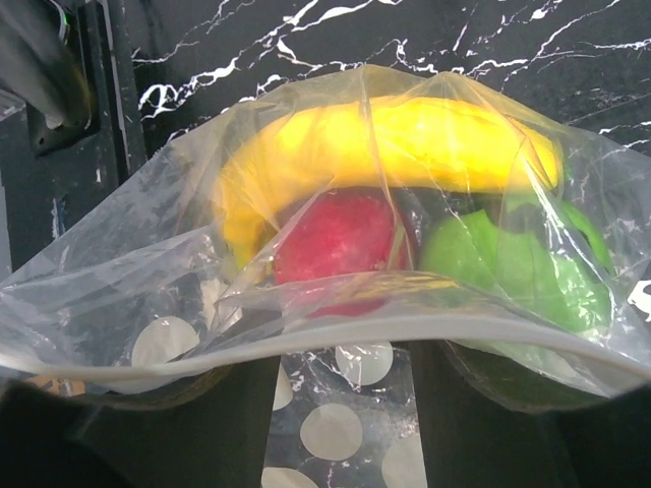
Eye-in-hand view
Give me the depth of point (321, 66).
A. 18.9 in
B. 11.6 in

B. 11.6 in

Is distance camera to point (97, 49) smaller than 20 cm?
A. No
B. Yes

A. No

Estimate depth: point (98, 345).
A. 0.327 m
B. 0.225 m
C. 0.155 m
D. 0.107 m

A. 0.327 m

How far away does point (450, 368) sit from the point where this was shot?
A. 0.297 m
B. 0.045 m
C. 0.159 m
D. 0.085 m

D. 0.085 m

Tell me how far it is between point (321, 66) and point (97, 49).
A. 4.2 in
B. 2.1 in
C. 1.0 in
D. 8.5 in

D. 8.5 in

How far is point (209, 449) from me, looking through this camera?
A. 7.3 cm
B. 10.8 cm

A. 7.3 cm

